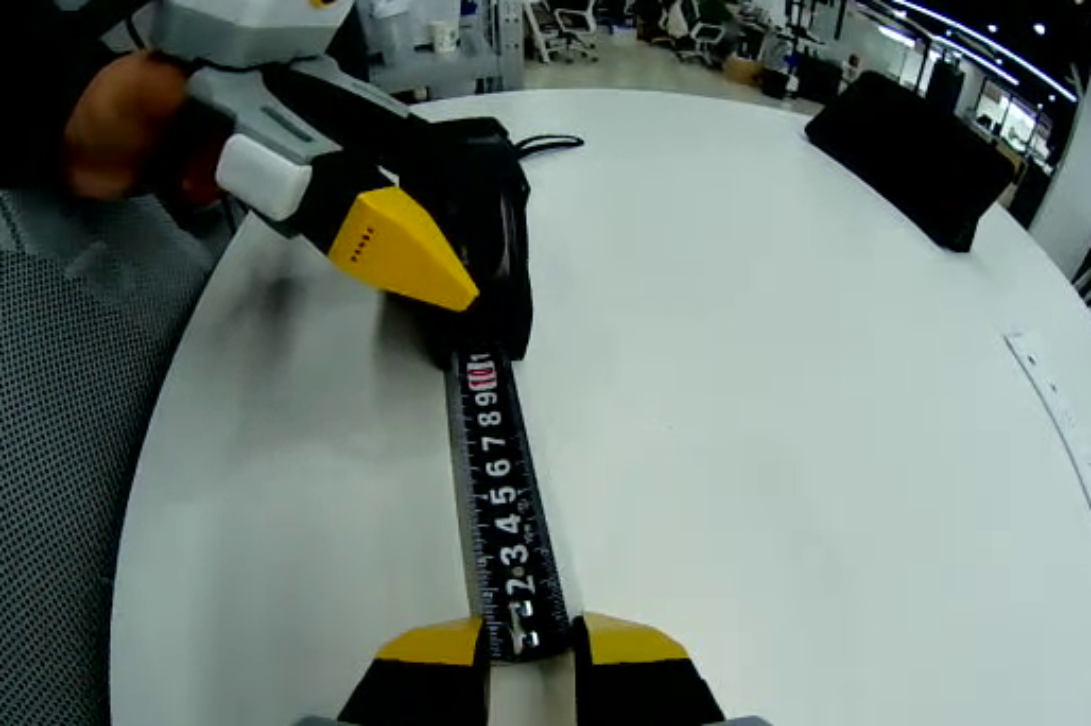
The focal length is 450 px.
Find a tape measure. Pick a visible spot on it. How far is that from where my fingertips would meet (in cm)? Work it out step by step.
Where the fingertips would meet: at (531, 609), depth ≈ 12.5 cm
Tape measure: at (508, 548), depth ≈ 12.6 cm
Forward = object depth - fingertip depth = 12.6 - 12.5 = 0.1 cm
Right of the fingertips ≈ -0.7 cm
Down from the fingertips ≈ -2.0 cm
Straight-line distance = sqrt(forward^2 + right^2 + down^2) = sqrt(0.1^2 + (-0.7)^2 + (-2.0)^2) = 2.1 cm
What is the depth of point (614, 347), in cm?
18.9
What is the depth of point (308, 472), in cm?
15.8
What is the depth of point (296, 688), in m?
0.111
